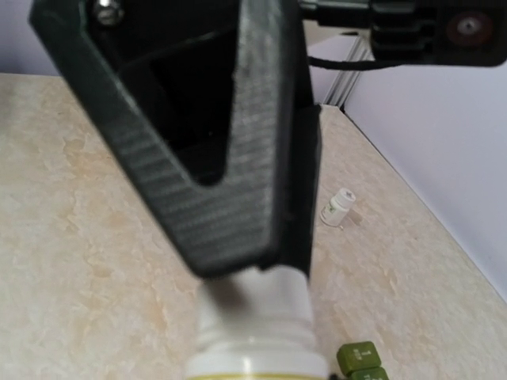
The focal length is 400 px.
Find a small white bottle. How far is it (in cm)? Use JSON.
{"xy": [337, 207], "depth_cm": 53.5}
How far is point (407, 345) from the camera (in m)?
0.433
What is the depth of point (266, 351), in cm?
7.8
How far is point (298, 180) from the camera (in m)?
0.131
